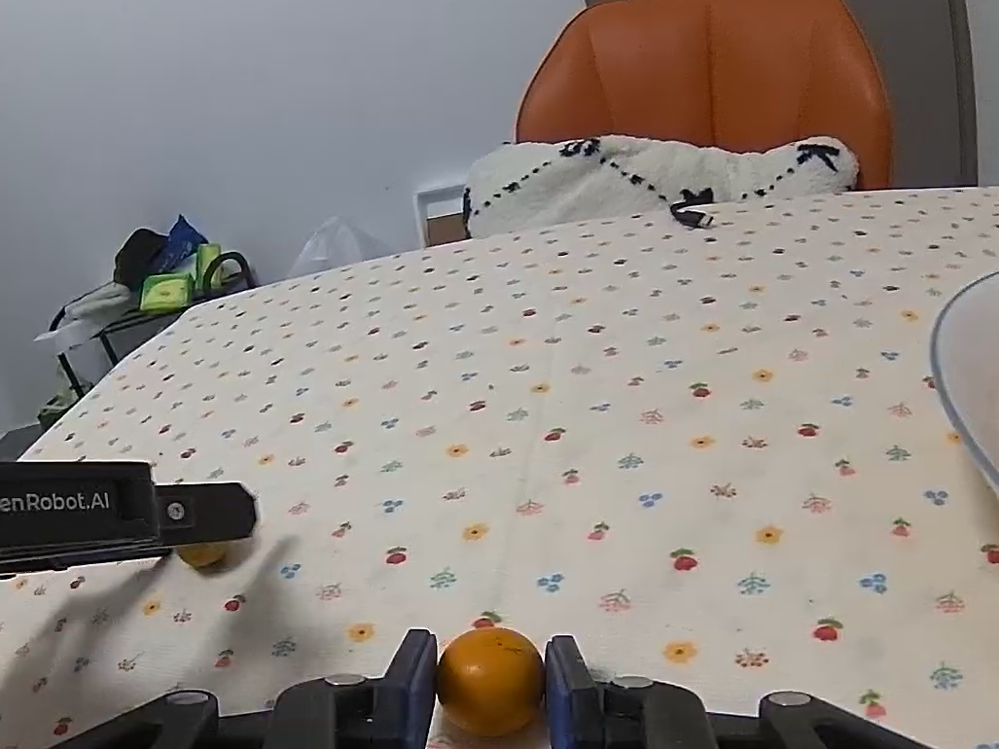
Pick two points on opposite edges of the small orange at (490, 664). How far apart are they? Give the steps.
Real span ≈ 2.3 cm
Edges: (490, 623), (490, 738)
Apparent span = 738 − 623 = 115 px
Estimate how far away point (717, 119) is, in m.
0.79
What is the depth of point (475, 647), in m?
0.13
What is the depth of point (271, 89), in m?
1.52
